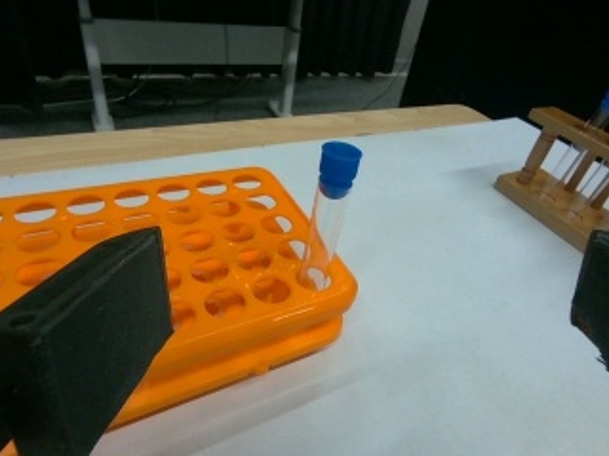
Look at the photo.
extra camera distance the spot at [42, 198] compared to the spot at [29, 268] = 36 millimetres.
orange rack (x, y) = [206, 329]
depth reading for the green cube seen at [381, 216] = No green cube in this image.
farther from lens, the spot at [2, 54] or the spot at [391, 194] = The spot at [2, 54].
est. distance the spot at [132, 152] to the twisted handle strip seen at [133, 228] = No twisted handle strip visible.
